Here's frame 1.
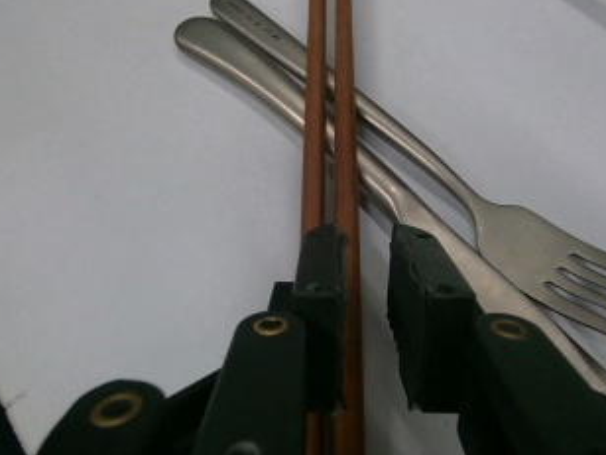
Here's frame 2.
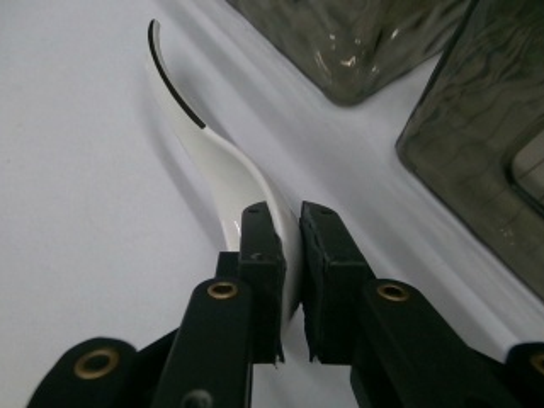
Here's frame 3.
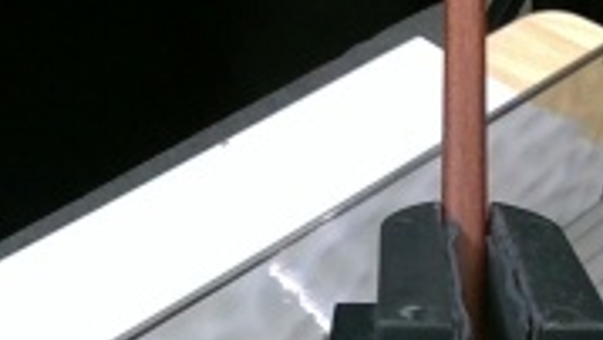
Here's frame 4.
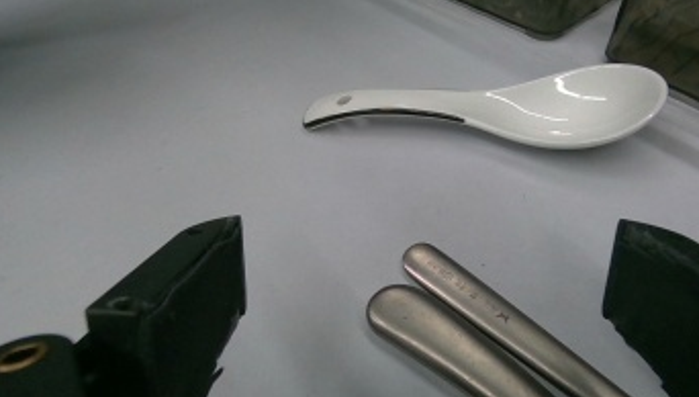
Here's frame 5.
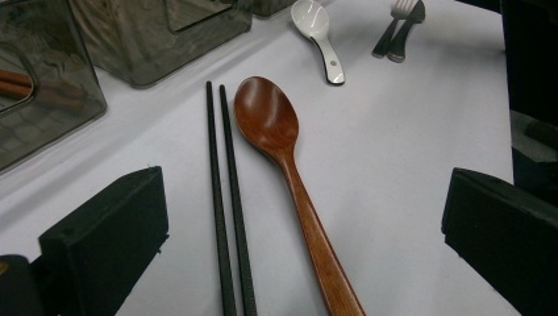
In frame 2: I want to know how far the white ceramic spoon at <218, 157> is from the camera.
Around 5.0 inches.

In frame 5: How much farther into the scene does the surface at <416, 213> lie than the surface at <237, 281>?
Around 1.5 inches.

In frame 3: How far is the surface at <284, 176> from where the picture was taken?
Around 13.2 inches.

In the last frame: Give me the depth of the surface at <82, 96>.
Around 6.7 inches.

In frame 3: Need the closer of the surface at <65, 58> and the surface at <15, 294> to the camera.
The surface at <15, 294>.

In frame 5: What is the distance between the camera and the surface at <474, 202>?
Around 2.8 inches.

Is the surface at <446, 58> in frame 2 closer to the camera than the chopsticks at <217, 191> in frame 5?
Yes.

